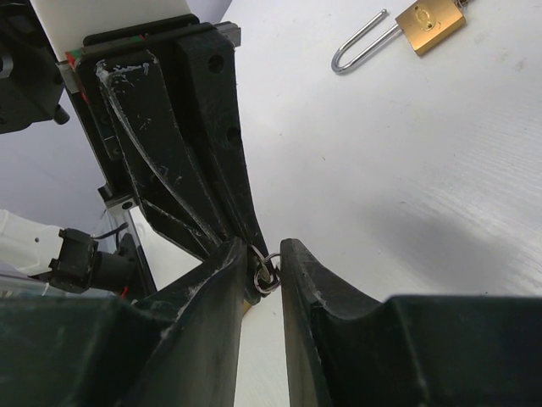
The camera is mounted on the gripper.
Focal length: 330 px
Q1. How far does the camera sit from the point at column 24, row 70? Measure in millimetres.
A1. 188

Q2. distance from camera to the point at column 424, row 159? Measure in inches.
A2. 11.0

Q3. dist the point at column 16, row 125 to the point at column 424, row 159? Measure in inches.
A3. 11.9

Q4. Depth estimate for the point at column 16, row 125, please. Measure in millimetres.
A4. 211

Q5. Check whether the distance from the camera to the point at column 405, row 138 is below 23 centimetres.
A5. Nope

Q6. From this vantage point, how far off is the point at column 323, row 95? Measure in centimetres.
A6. 39.7

